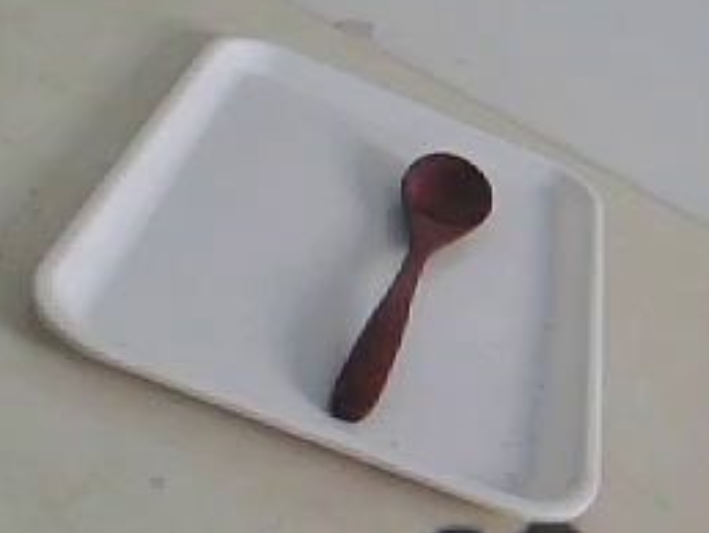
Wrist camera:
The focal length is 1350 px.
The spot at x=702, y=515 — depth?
The spot at x=702, y=515 sits about 47.7 cm away.

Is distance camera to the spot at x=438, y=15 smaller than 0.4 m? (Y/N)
N.

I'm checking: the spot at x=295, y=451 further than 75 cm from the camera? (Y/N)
N.

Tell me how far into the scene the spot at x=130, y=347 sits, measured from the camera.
It's 44.4 cm away.

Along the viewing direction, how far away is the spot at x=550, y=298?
That's 56.3 cm.

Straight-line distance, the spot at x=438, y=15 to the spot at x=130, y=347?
Around 31.0 cm.

